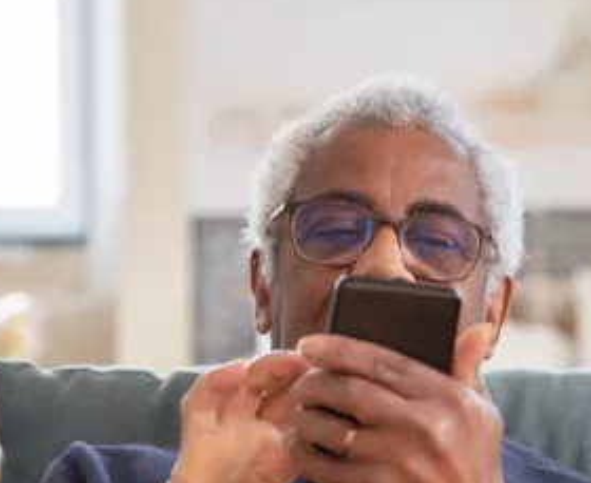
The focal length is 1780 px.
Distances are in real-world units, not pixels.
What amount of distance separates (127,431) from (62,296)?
2.45m

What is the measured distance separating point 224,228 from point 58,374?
196 cm

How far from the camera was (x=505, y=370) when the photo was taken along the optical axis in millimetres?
1686

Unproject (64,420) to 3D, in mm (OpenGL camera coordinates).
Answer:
(-213, -166, -1645)

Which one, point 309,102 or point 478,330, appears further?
point 309,102

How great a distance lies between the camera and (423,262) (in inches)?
54.7

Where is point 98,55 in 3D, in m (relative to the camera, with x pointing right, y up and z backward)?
(-0.44, 0.42, -4.05)

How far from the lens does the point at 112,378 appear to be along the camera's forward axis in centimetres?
169

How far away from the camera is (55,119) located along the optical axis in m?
4.19

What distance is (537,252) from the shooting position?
3.62m

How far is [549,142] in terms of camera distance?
364cm

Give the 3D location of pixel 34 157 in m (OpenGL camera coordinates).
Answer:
(-0.61, 0.20, -4.20)

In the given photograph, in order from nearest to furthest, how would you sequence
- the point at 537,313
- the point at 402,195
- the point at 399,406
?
the point at 399,406, the point at 402,195, the point at 537,313

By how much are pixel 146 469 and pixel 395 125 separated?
0.34 metres

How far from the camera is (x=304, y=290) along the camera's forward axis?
139 centimetres

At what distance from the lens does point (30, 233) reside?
166 inches

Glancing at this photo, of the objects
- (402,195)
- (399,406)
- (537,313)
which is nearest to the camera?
(399,406)

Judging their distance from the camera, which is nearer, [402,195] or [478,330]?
[478,330]

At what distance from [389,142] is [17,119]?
113 inches

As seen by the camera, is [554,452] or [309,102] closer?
[554,452]

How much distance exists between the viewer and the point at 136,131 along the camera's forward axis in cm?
371

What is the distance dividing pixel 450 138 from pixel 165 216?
7.47 ft

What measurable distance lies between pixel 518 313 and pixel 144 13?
989 mm
